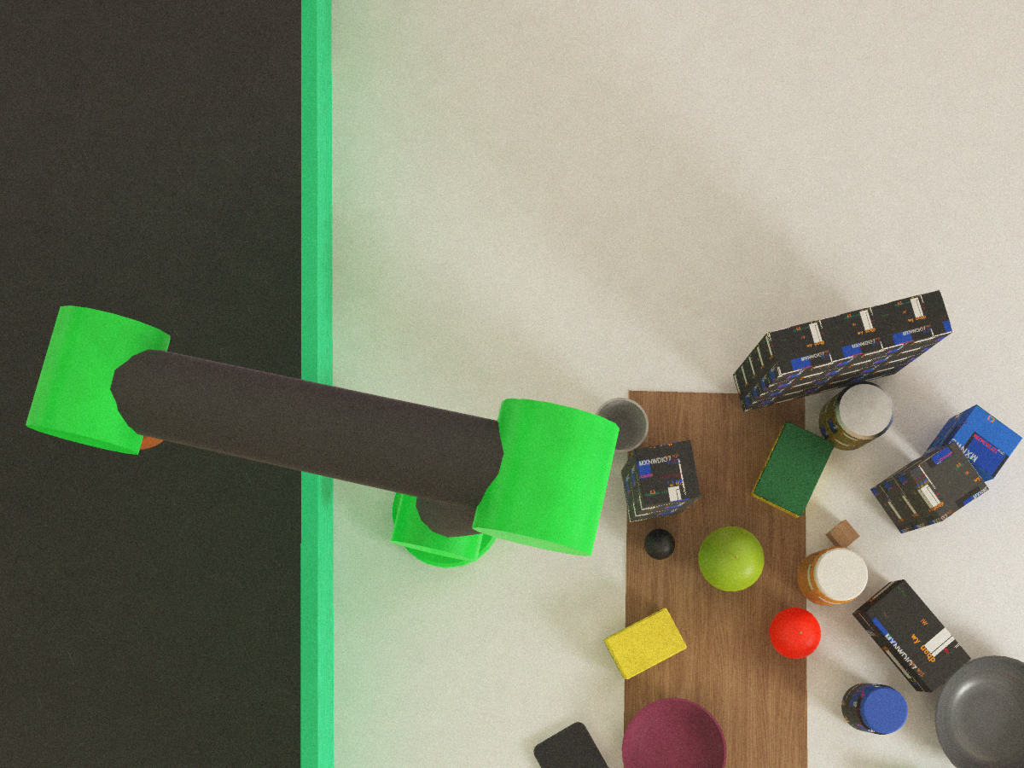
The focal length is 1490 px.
### width of the can at column 856, row 416?
Roughly 0.07 meters.

### Where along the depth axis is the box at column 840, row 350, counting from the camera?
About 1.71 meters from the camera.

